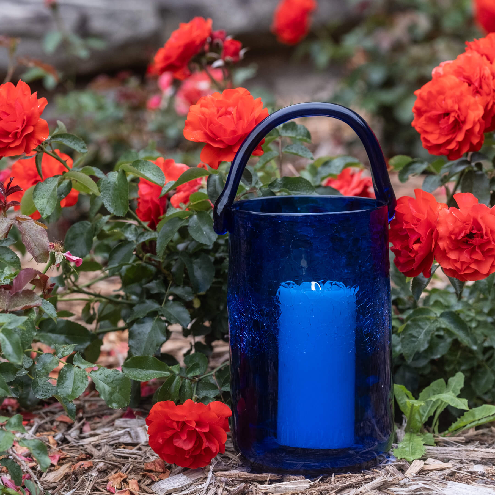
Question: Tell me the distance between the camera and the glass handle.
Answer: 730mm.

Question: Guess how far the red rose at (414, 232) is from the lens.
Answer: 754mm.

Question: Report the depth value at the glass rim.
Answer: 794mm.

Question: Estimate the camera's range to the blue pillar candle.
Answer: 738mm.

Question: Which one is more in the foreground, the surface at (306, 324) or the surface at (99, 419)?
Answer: The surface at (306, 324).

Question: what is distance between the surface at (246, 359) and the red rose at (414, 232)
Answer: 193mm.

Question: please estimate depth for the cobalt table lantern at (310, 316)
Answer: 734mm.

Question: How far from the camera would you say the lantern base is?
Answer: 750mm.

